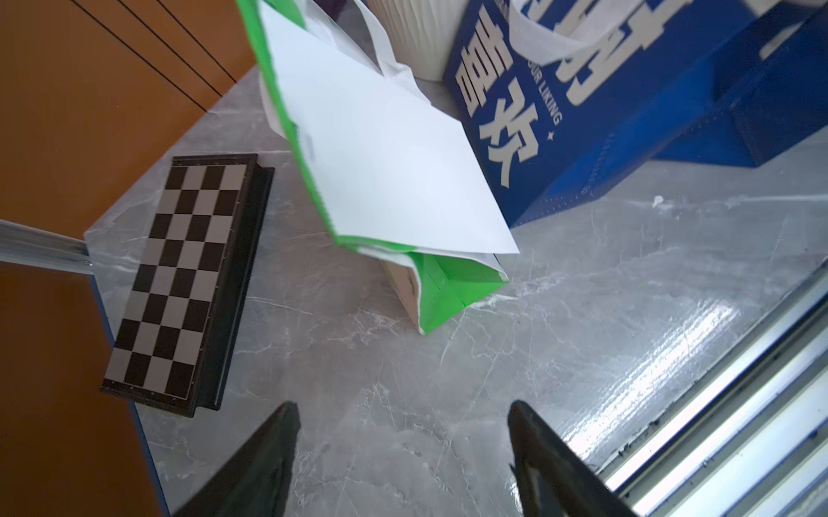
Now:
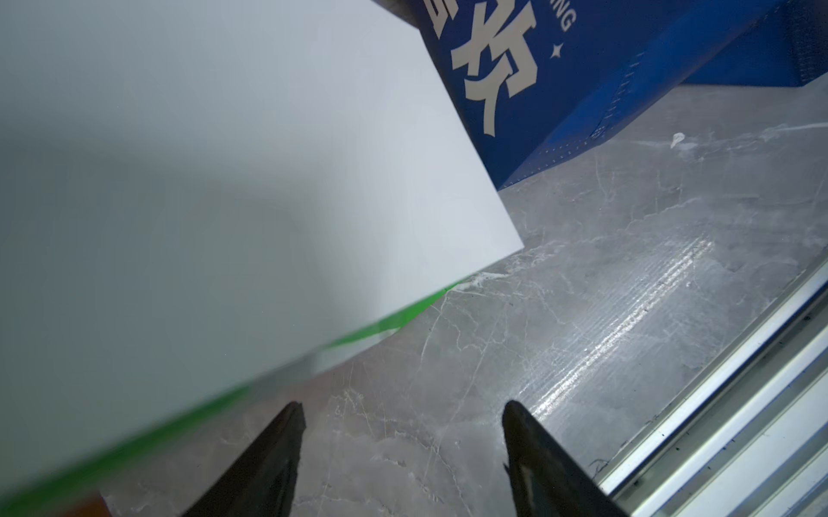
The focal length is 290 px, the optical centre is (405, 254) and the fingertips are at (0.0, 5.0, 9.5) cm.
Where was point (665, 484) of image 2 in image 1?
[649, 495]
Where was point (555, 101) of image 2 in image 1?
[550, 167]
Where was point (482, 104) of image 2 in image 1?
[500, 164]
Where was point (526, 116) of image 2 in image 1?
[531, 175]
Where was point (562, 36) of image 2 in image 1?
[554, 127]
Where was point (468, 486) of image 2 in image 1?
[475, 479]
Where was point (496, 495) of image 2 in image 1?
[499, 490]
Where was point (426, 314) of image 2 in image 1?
[447, 325]
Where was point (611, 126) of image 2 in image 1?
[596, 186]
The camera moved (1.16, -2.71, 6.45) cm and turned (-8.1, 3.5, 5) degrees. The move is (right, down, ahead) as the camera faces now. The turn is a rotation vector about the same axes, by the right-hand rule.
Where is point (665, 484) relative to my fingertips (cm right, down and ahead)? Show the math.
In image 1: (649, 495)
Lens distortion: small
With the camera's turn undone = (649, 495) rotated by (8.1, -3.5, -5) degrees = (616, 406)
Disparity in y = 406 - 484 = -78 px
Pixels from centre = 406 - 254 = 152 px
Depth = (focal length * move down - pixels from centre * move ahead) / disparity = (290 * (-2.71) - 152 * 6.45) / (-78) = (-785.9 - 980.4) / (-78) = -1766.3 / (-78) = 22.6 cm
Right of the camera: about 20.3 cm
Down from the camera: about 16.8 cm
Offset = (right, down, depth) - fingertips = (20.3, 16.8, 22.6) - (0.0, 5.0, 9.5) = (20.3, 11.8, 13.1) cm
Is that point where the fingertips would close? no
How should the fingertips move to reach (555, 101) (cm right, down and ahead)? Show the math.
In image 1: (550, 167)
Lens distortion: small
With the camera's turn undone = (550, 167) rotated by (8.1, -3.5, -5) degrees = (526, 111)
Disparity in x = 526 - 555 = -29 px
Pixels from centre = 526 - 405 = 121 px
Depth = (focal length * move right - pixels from centre * move ahead) / disparity = (290 * 1.16 - 121 * 6.45) / (-29) = (336.4 - 780.45) / (-29) = -444.05 / (-29) = 15.3 cm
Right of the camera: about 7.9 cm
Down from the camera: about -7.5 cm
Offset = (right, down, depth) - fingertips = (7.9, -7.5, 15.3) - (0.0, 5.0, 9.5) = (7.9, -12.5, 5.8) cm
Is that point where the fingertips would close? no
